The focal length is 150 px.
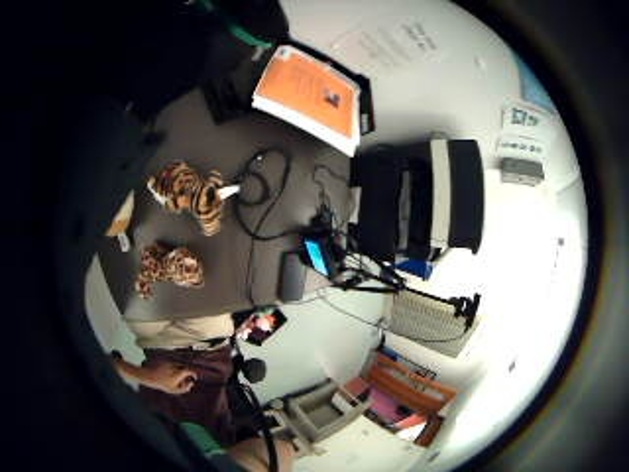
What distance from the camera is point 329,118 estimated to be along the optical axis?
333mm

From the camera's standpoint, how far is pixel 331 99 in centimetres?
32.5

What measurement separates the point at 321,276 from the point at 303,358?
179.8 cm

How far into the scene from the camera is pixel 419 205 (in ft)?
2.29

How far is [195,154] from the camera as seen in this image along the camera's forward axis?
23.4cm

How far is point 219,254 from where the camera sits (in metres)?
0.29

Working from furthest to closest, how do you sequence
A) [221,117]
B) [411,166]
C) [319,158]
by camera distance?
1. [411,166]
2. [319,158]
3. [221,117]

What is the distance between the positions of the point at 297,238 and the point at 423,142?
0.91 metres

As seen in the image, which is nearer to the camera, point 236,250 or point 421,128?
point 236,250

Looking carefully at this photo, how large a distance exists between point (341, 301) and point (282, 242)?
1.64m

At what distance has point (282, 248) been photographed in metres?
0.39

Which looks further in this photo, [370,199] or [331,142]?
[370,199]

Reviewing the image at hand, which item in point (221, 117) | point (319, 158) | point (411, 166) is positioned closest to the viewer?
point (221, 117)

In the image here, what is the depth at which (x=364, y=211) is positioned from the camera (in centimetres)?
79.3

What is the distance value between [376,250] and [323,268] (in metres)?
0.47

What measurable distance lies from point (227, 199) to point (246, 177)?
0.07m

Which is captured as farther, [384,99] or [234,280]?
[384,99]

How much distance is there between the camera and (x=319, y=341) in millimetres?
1580

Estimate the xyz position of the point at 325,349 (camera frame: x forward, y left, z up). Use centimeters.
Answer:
(166.4, -8.2, -167.3)

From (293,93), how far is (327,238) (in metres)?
0.36

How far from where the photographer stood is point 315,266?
0.42 metres

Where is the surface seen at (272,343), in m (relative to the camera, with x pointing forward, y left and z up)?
(1.190, 0.467, -1.153)

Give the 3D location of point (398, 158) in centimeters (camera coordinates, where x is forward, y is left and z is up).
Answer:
(66.3, -40.4, 35.4)
